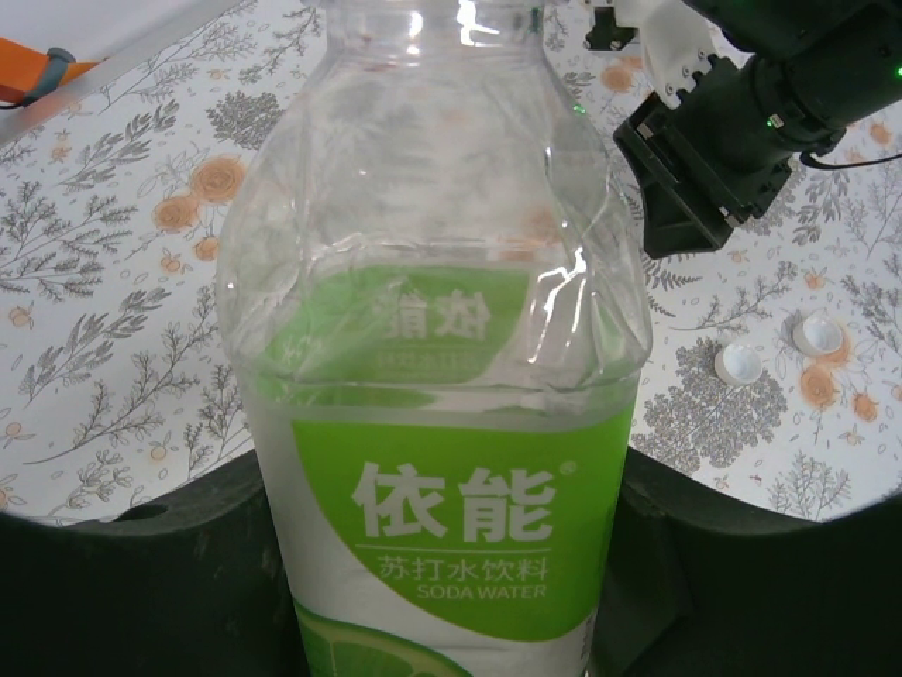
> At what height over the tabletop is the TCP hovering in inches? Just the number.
8.8
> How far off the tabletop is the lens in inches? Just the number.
14.5
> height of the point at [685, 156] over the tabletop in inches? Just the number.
4.6
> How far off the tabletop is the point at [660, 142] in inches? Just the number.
4.5
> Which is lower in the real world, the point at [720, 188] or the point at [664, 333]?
point at [664, 333]
